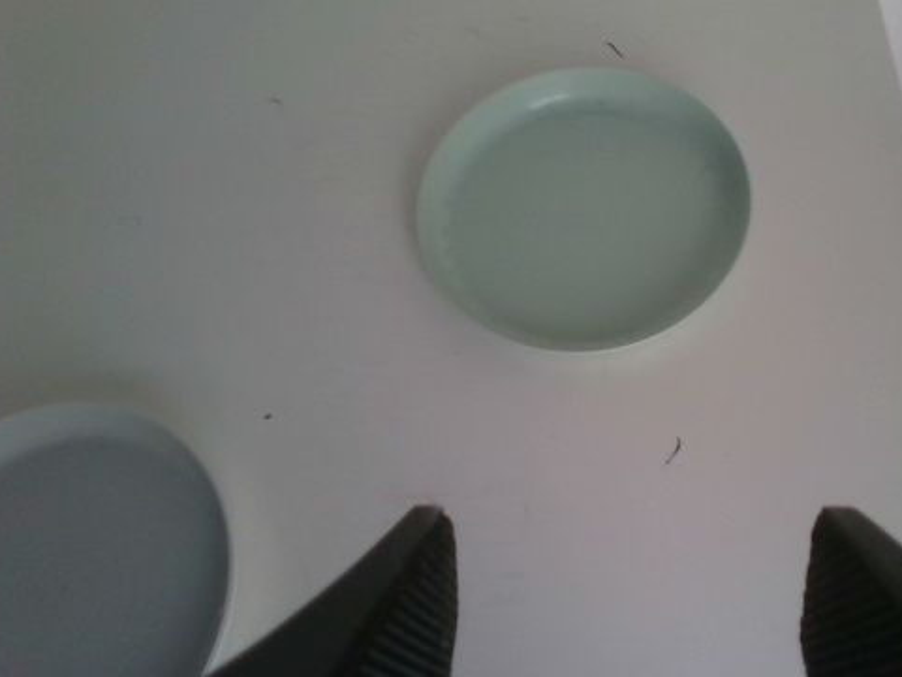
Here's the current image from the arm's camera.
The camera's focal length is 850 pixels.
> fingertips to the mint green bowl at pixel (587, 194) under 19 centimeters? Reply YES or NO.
NO
